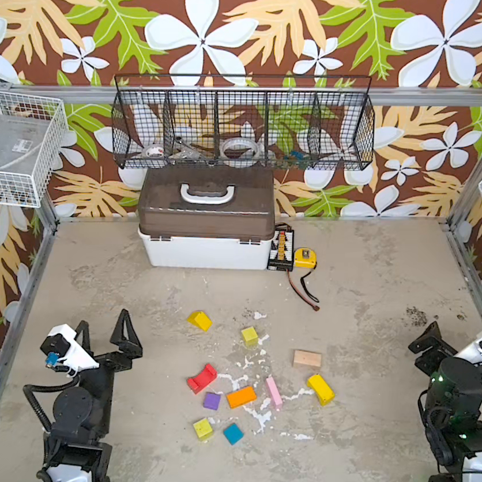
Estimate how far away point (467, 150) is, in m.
1.09
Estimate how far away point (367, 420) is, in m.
0.86
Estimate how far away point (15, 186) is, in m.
0.79
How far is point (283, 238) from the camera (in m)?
1.17
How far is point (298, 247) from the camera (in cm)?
114.5
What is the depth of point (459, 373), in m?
0.64
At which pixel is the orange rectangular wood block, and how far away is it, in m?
(238, 398), 0.896 m
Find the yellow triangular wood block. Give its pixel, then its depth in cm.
(198, 317), 100.4 cm
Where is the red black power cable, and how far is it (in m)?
(311, 297), 1.056 m
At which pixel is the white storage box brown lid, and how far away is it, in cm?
(192, 215), 95.5 cm
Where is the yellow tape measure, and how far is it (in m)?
(307, 258), 1.110 m
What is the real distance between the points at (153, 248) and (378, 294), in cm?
58.0
